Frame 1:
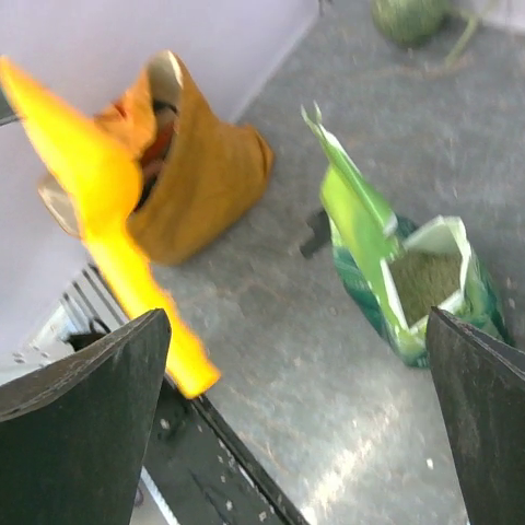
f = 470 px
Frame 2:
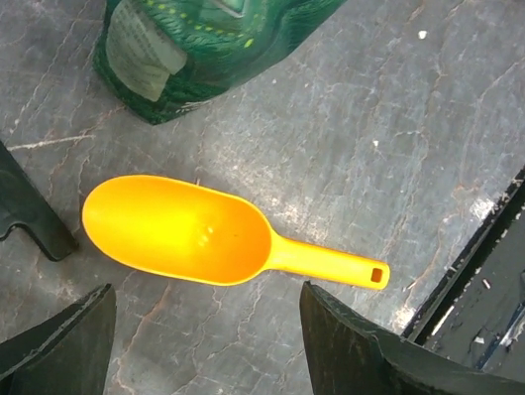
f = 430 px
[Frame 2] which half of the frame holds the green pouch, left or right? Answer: left
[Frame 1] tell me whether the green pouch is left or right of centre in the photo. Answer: right
